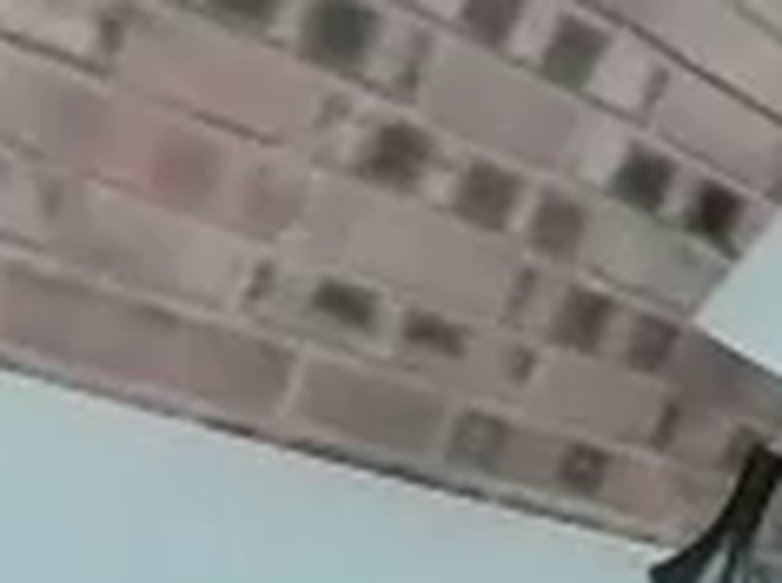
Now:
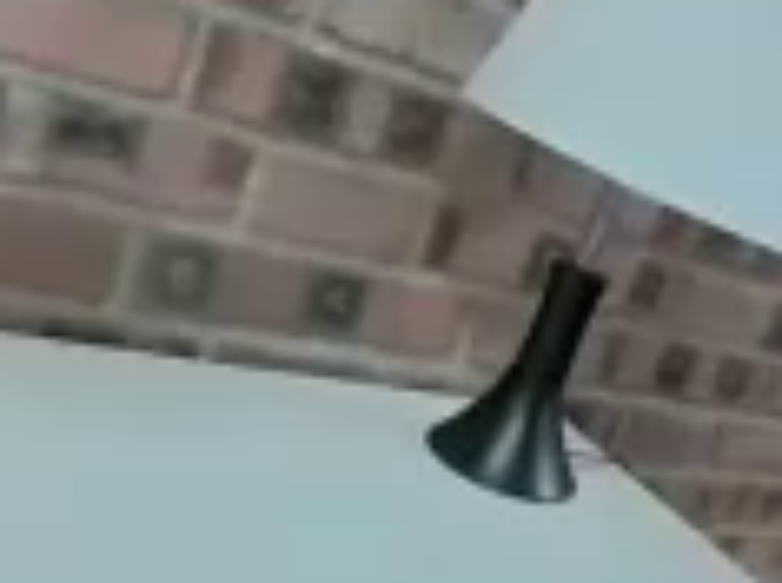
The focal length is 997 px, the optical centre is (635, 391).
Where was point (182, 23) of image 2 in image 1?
[501, 263]
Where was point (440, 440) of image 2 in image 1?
[659, 574]
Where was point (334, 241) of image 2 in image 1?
[588, 423]
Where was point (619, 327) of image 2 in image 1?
out of view
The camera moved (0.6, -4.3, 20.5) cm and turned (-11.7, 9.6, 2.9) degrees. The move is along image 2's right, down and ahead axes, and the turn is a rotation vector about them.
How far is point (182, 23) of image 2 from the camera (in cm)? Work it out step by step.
Same point in image 1: (501, 263)
Lens distortion: too large to triangulate
Depth ≈ 48.1 cm
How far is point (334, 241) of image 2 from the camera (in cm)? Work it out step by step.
Same point in image 1: (588, 423)
Lens distortion: too large to triangulate
Depth ≈ 59.8 cm
